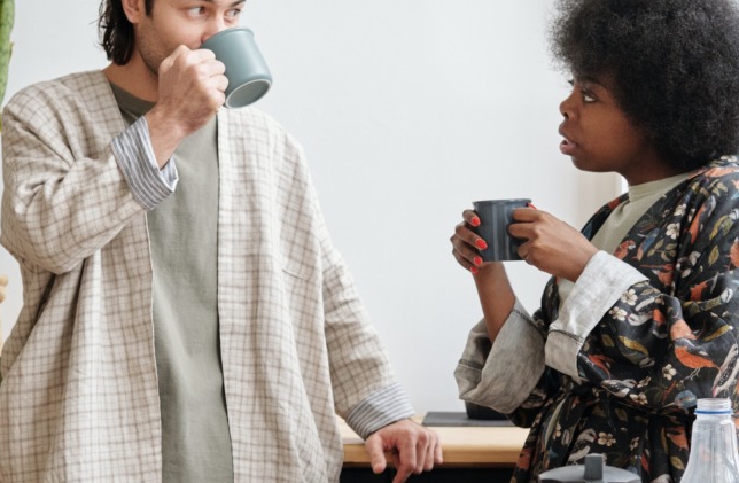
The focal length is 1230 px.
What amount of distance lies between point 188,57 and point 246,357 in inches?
19.5

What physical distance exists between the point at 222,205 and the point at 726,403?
899 mm

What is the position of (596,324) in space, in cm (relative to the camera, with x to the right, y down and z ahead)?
(30, 11, 164)

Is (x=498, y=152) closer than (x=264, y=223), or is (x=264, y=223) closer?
(x=264, y=223)

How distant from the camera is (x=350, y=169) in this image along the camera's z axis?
2.84 metres

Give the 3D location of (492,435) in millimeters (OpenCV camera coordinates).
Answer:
(243, 382, 2466)

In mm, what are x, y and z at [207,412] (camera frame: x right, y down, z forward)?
(-255, 268, 1939)

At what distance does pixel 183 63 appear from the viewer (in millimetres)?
1786

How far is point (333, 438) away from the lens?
82.3 inches

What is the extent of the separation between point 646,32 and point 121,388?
3.14ft

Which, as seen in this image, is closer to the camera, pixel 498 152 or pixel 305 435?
pixel 305 435

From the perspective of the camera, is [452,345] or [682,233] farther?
[452,345]

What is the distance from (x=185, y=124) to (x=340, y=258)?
498 millimetres

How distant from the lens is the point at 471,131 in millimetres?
2846

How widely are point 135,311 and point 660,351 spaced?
2.61ft

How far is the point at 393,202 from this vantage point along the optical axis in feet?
9.33

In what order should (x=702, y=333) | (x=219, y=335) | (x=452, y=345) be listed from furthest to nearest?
(x=452, y=345) > (x=219, y=335) > (x=702, y=333)

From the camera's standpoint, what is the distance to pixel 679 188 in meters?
1.77

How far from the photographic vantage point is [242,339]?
1976 millimetres

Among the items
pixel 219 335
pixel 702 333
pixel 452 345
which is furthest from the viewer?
pixel 452 345

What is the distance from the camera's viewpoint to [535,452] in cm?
191

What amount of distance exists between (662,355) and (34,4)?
1.80 metres

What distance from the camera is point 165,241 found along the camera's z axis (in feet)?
6.46
